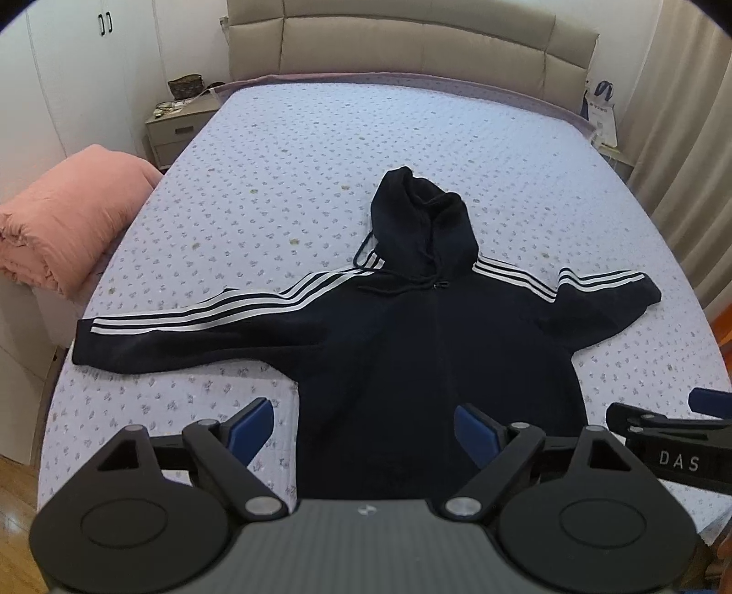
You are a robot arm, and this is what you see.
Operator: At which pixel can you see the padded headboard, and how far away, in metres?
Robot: (412, 42), 1.202m
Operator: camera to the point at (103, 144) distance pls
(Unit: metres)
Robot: Approximately 1.078m.
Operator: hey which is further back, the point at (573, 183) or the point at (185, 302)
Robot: The point at (573, 183) is farther.
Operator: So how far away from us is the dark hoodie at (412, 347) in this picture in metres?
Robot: Estimated at 0.537m.
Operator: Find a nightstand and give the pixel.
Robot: (179, 127)
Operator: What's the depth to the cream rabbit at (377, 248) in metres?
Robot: I don't see any cream rabbit in this image.
